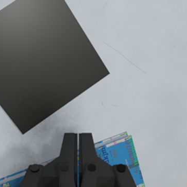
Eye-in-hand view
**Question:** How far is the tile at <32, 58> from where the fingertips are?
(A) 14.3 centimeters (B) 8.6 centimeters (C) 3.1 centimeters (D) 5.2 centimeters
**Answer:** (B) 8.6 centimeters

